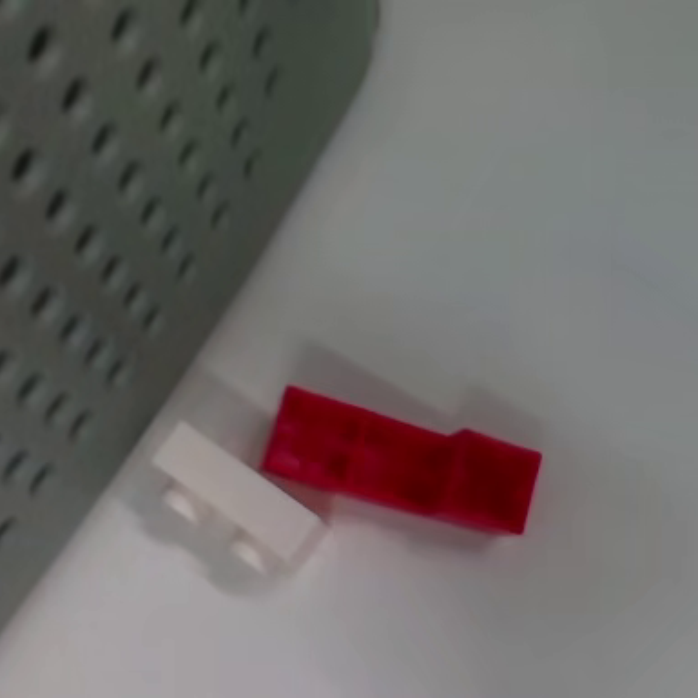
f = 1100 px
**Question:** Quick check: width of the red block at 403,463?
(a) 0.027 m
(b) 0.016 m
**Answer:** (b) 0.016 m

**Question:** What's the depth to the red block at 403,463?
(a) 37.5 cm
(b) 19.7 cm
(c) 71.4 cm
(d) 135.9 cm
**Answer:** (b) 19.7 cm

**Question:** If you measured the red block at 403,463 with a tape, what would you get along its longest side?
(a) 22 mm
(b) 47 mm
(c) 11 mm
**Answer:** (b) 47 mm

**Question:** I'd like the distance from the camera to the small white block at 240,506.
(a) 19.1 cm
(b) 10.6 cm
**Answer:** (a) 19.1 cm

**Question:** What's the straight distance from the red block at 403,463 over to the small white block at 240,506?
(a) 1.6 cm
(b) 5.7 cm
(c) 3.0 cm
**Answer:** (c) 3.0 cm

